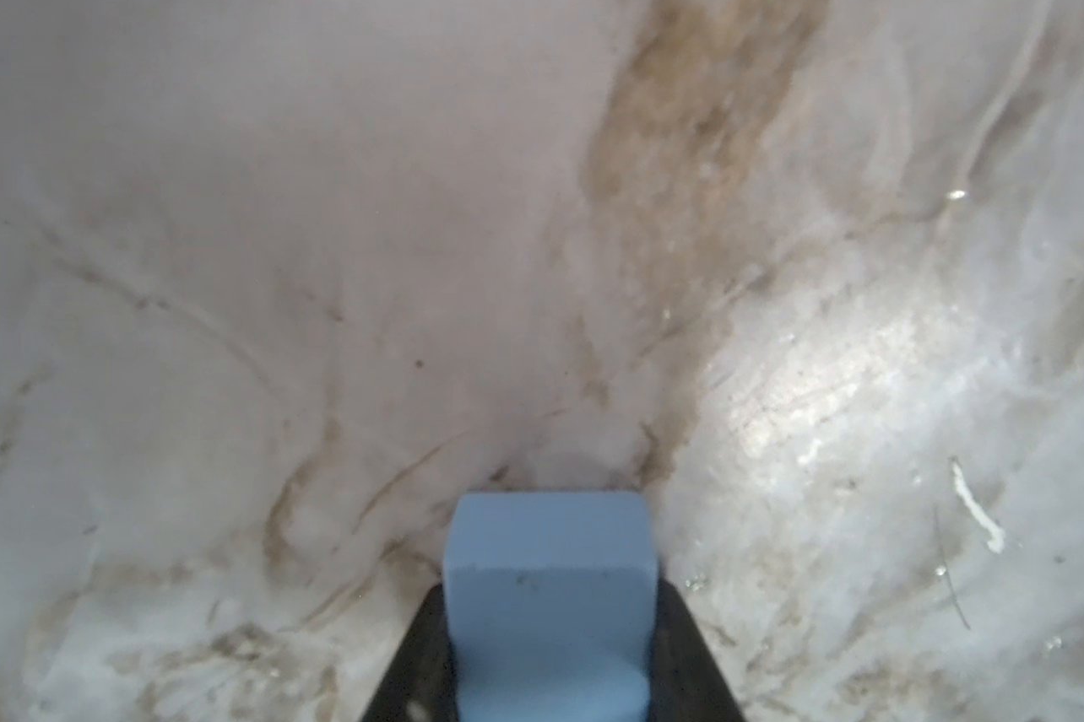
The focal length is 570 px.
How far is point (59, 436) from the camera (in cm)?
8.7
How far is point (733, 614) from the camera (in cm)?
9.5
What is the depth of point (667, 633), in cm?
7.8
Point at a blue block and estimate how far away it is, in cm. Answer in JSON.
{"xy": [550, 568], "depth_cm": 7.6}
